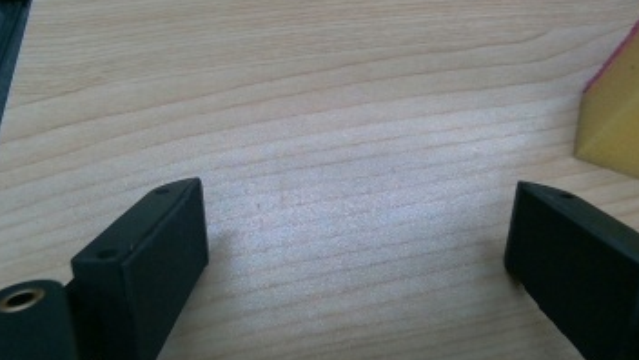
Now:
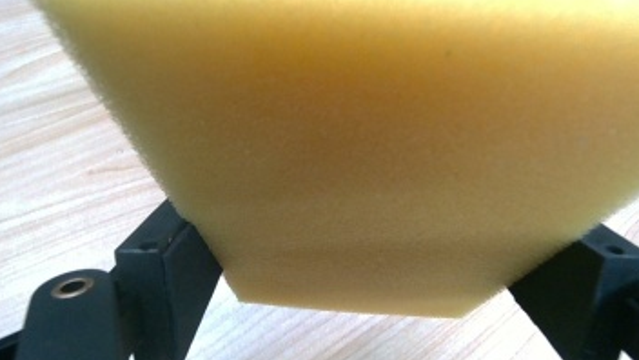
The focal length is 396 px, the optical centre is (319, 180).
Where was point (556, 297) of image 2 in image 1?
on the gripper
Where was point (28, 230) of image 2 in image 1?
out of view
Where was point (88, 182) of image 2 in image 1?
out of view
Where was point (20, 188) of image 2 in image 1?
out of view
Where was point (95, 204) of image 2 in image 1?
out of view
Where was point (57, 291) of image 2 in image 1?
on the gripper
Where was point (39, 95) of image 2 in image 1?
out of view
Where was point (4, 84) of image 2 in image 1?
out of view
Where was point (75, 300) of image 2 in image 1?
on the gripper
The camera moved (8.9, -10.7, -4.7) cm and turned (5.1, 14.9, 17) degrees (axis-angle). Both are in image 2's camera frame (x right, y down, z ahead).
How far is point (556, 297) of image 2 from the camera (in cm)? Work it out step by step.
In image 1: it moves with the camera, so can't triangulate
Depth ≈ 7.8 cm
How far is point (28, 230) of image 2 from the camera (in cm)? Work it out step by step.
In image 1: out of view, so can't triangulate
Depth ≈ 21.5 cm
